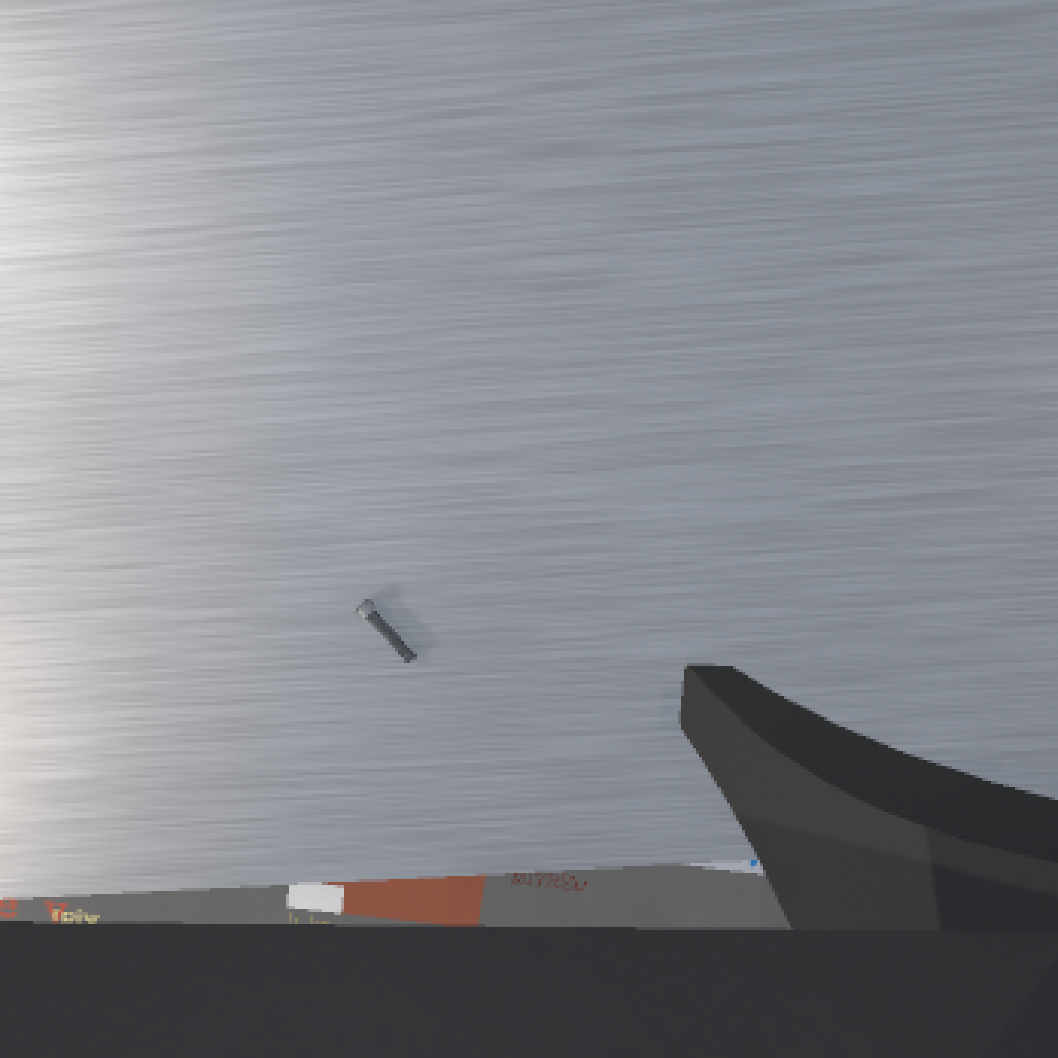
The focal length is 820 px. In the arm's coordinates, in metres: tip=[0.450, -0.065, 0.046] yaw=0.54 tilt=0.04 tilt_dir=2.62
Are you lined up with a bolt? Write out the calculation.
Bolt: pixel (384, 630)
Spot straight below the gripper: (382, 521)
Gap right in the image ≈ 0.001 m
Gap up in the image ≈ -0.034 m
Image right, in the arm's axes = (cos(yaw), sin(yaw)) = (cos(0.54), sin(0.54)) = (0.858, 0.514)
Image up, in the arm's axes = (-sin(yaw), cos(yaw)) = (-0.514, 0.858)
Move = gap right × image right + gap up × image up = 0.001 × (0.858, 0.514) + (-0.034) × (-0.514, 0.858) = (0.018, -0.029) m
New position = tip + move = (0.450, -0.065) + (0.018, -0.029) = (0.468, -0.094) m
Length of the move = √(0.018² + (-0.029)²) = 0.034 m
Lined up (within 0.02 m)? 0.034 ≥ 0.02, so no
